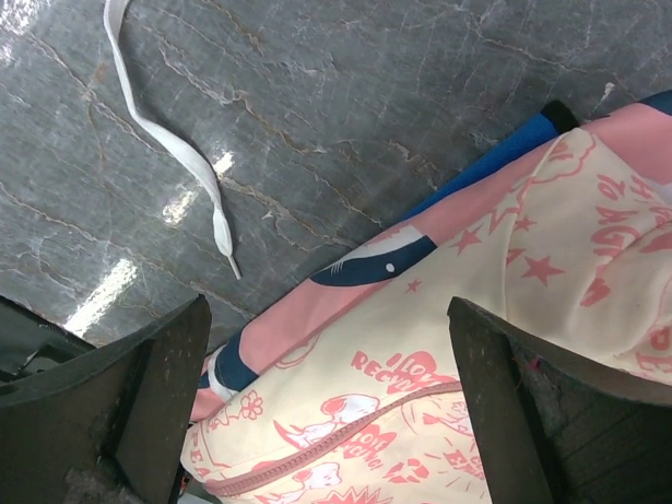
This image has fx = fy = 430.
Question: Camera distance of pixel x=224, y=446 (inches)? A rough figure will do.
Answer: 9 inches

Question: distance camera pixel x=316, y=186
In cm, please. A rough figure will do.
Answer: 23 centimetres

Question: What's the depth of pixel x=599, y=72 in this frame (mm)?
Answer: 211 millimetres

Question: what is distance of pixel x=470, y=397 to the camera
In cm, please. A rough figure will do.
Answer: 13 centimetres

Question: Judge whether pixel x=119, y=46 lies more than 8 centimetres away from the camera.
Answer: yes

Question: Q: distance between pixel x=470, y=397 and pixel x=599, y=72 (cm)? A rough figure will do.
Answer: 18 centimetres

